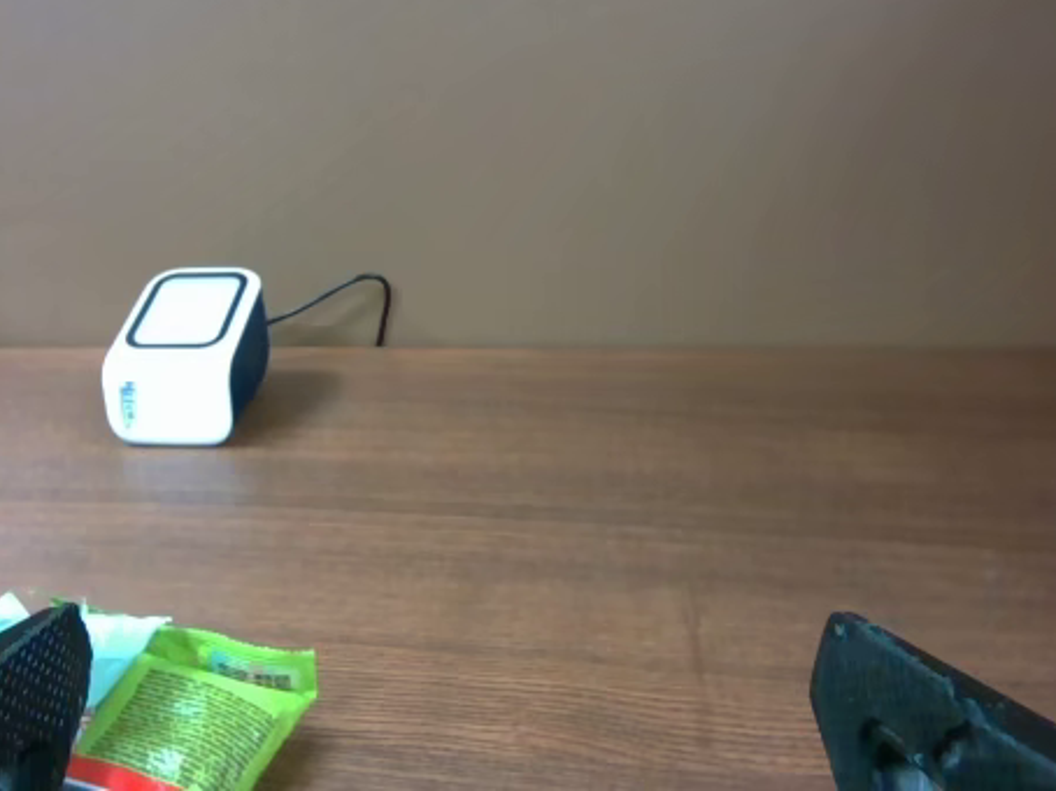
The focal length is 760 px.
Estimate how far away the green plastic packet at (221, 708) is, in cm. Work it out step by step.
Actual size ≈ 7.2 cm
Opposite edges: (98, 708), (305, 708)
Apparent size = 305 - 98 = 207 px
Distance = focal length × actual size / apparent size = 760 × 7.2 / 207 = 26.4 cm
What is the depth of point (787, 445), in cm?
47.2
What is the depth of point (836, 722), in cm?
9.0
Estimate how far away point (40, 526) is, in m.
0.433
